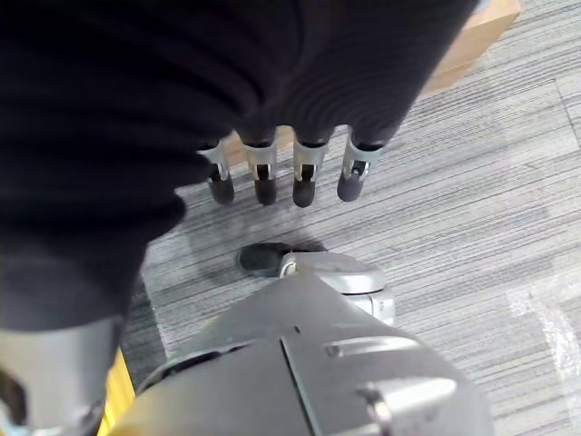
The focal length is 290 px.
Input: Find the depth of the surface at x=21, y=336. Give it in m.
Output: around 0.082m
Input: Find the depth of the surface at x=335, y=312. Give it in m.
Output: around 0.165m
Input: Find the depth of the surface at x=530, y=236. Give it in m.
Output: around 0.580m
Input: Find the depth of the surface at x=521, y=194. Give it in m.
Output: around 0.585m
